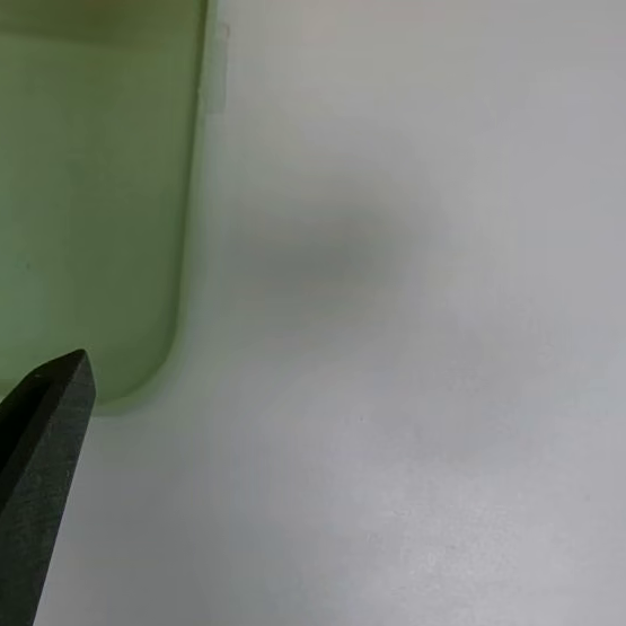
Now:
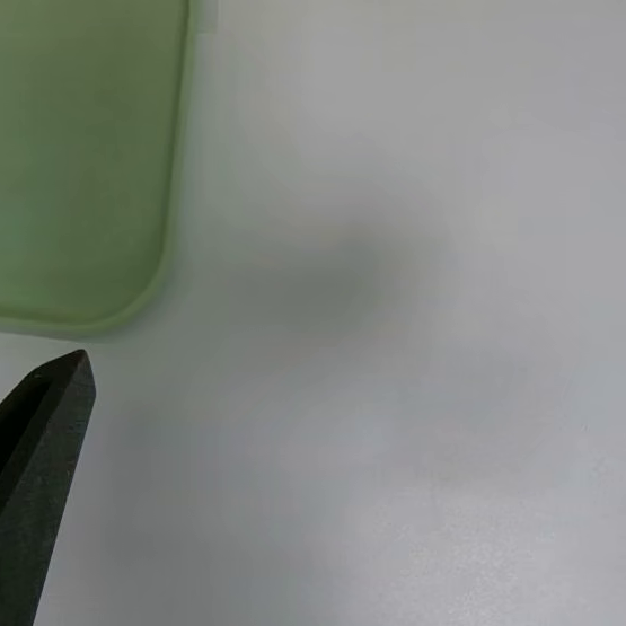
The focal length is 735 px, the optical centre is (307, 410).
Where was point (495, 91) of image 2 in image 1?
[500, 171]
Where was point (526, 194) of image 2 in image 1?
[529, 271]
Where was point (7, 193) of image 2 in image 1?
[20, 271]
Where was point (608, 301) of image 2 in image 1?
[609, 375]
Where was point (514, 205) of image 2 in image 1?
[518, 282]
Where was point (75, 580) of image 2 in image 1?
out of view
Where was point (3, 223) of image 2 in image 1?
[17, 301]
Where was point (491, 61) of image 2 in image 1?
[495, 141]
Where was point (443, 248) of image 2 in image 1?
[449, 324]
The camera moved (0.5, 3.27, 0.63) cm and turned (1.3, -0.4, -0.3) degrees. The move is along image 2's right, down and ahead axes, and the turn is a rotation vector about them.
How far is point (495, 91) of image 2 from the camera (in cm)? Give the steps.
Match in image 1: (500, 171)
Lens distortion: small
Without the rotation = (500, 171) rotated by (-1.3, 0.4, 0.3) degrees = (505, 190)
Disparity in y = 190 − 91 = 99 px
Pixels from centre = 190 − 410 = -220 px
Depth = (focal length × move down − pixels from centre × move ahead) / disparity = (735 × 3.27 − (-220) × 0.63) / 99 = (2403.45 − (-138.6)) / 99 = 2542.05 / 99 = 25.7 cm
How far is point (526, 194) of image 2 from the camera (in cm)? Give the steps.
Match in image 1: (529, 271)
Lens distortion: small
Without the rotation = (529, 271) rotated by (-1.3, 0.4, 0.3) degrees = (534, 289)
Disparity in y = 289 − 194 = 95 px
Pixels from centre = 289 − 410 = -121 px
Depth = (focal length × move down − pixels from centre × move ahead) / disparity = (735 × 3.27 − (-121) × 0.63) / 95 = (2403.45 − (-76.23)) / 95 = 2479.68 / 95 = 26.1 cm
